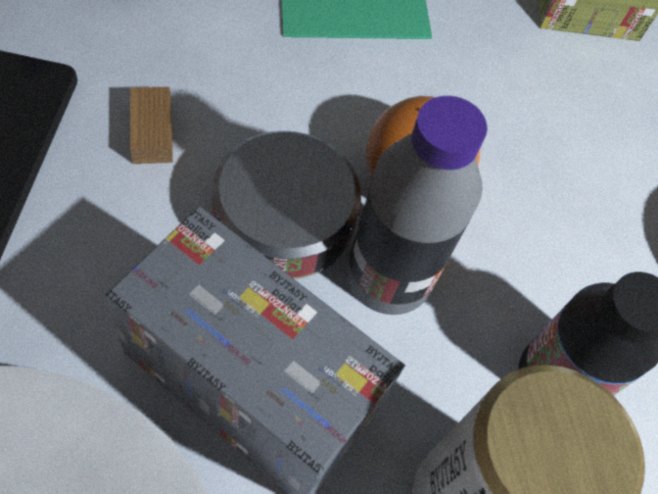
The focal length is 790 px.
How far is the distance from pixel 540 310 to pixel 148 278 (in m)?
0.232

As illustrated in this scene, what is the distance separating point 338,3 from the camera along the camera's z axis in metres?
0.558

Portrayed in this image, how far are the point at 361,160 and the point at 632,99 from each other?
19.8 centimetres

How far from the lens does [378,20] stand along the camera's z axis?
1.821ft

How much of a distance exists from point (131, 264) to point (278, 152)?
0.349ft

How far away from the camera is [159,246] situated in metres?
0.370

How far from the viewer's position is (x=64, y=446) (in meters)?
0.385

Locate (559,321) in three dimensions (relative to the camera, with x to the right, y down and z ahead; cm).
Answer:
(11.3, 3.6, 39.4)

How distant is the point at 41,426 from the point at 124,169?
0.166 m

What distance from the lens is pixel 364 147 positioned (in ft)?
1.659

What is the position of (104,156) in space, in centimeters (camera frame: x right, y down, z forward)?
(-13.9, -5.6, 48.0)

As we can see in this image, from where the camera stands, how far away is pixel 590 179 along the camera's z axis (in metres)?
0.514

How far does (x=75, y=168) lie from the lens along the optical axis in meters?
0.474

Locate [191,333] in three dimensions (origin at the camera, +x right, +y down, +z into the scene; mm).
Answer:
(-62, 39, 351)

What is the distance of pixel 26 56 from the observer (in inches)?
19.67

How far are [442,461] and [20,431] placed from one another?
20.7 centimetres

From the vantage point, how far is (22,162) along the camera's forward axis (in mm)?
462
